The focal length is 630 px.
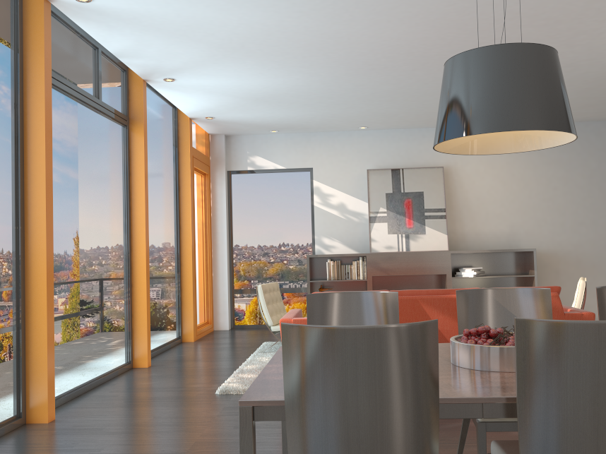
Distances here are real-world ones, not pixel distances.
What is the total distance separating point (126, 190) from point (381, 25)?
3232 millimetres

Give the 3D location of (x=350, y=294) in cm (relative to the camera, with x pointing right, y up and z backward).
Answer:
(25, -36, -334)

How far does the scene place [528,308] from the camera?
3213 millimetres

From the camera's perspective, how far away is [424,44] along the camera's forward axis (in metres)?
5.98

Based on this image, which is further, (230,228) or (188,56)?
(230,228)

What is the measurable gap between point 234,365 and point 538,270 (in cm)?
545

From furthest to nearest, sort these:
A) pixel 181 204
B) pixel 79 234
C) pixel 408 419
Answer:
pixel 181 204 → pixel 79 234 → pixel 408 419

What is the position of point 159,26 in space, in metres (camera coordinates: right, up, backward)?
(-1.22, 1.71, -5.36)

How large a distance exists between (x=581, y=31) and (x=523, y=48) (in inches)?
155

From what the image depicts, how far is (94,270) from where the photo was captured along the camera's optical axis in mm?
5943

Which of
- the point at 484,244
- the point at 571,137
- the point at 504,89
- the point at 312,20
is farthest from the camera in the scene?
the point at 484,244

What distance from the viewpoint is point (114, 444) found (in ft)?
13.1

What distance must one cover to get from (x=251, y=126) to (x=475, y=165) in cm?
360

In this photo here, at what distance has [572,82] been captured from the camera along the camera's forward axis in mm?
7496

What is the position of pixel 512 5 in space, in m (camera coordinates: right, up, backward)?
(1.70, 1.80, -5.06)

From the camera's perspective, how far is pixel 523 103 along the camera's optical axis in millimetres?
2298

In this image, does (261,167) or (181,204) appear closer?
(181,204)

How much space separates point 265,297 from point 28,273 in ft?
10.5

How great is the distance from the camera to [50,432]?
433 cm

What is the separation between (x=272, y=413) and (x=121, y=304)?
4.95m

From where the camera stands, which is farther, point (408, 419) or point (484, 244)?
point (484, 244)

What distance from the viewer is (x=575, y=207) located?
32.1ft

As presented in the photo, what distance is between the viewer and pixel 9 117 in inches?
179
